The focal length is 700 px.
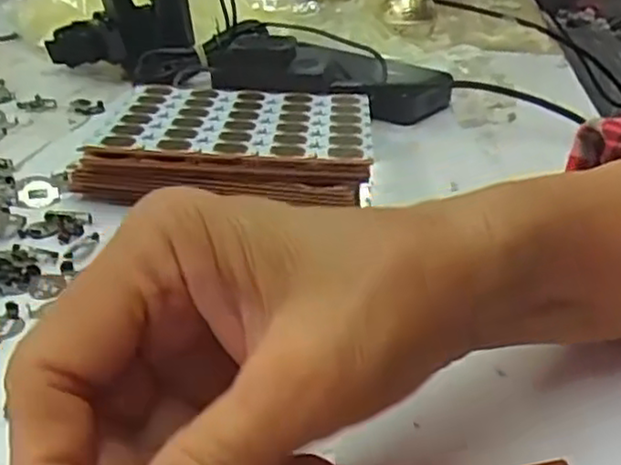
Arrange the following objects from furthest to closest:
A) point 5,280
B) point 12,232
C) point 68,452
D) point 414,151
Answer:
point 414,151
point 12,232
point 5,280
point 68,452

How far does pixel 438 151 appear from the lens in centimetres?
47.5

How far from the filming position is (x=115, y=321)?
16.2 cm

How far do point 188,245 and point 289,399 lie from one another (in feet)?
0.143

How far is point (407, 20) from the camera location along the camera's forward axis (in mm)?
676

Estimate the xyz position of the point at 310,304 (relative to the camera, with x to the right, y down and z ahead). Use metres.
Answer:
(0.000, 0.017, 0.163)

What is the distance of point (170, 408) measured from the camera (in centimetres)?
18.9

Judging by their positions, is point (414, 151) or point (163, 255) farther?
point (414, 151)

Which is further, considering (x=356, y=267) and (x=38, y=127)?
(x=38, y=127)

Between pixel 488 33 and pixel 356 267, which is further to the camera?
pixel 488 33

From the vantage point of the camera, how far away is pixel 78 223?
35.3cm

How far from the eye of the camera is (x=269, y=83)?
1.487ft

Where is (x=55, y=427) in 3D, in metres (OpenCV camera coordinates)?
(-0.058, 0.044, 0.156)

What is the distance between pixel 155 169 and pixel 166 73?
0.216 meters

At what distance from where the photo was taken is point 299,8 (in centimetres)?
67.4

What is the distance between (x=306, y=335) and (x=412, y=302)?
1.11 inches

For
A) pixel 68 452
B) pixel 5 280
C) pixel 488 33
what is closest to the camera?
pixel 68 452

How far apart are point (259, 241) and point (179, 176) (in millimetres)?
201

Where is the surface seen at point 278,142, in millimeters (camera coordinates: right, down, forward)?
(-17, -48, 379)

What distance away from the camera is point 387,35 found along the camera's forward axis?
2.182ft

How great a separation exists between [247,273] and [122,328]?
0.032m

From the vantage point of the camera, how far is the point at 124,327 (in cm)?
16.4

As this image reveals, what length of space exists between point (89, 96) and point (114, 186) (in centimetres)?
19.3
